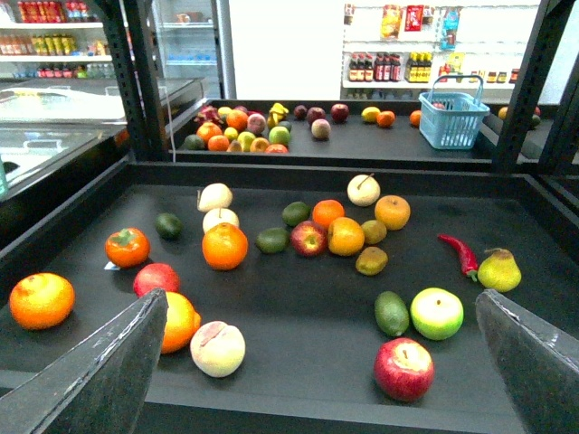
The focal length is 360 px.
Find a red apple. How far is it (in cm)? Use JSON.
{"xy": [403, 369], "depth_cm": 47.2}
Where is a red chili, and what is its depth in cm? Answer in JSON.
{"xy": [466, 257], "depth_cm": 75.9}
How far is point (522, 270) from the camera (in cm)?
75.5
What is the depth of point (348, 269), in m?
0.761
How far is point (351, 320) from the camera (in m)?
0.641
